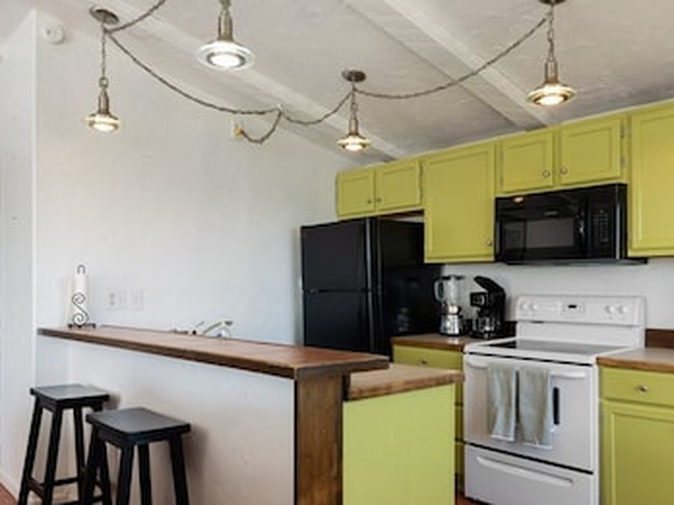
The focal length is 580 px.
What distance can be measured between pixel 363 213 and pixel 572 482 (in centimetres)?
246

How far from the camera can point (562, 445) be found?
9.02ft

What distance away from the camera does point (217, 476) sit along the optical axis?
1997 millimetres

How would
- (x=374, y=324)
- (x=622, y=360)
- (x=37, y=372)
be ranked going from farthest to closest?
1. (x=374, y=324)
2. (x=37, y=372)
3. (x=622, y=360)

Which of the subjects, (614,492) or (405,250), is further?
(405,250)

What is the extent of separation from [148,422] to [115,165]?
1.93 metres

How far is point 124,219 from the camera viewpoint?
3535 millimetres

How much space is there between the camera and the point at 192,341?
2.32m

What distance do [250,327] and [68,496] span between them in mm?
1553

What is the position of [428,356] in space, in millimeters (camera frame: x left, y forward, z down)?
(-578, 3556, 659)

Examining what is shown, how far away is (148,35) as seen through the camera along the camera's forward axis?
3.36 m

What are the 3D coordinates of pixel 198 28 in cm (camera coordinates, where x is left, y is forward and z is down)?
(75, 325, -122)

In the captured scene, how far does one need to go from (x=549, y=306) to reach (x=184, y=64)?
8.93ft

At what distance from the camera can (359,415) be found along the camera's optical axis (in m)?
1.84

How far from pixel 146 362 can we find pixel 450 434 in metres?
1.30

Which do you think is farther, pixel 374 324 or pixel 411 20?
pixel 374 324

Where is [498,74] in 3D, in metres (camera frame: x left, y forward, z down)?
(-0.88, 3.16, -0.96)

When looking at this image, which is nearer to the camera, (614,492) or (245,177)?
(614,492)

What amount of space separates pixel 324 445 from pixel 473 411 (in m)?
1.71

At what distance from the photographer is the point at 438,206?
12.8 feet

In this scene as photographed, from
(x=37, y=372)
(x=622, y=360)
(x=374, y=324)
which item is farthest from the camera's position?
(x=374, y=324)

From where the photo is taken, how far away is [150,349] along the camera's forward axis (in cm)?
225

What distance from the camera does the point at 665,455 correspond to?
8.17ft
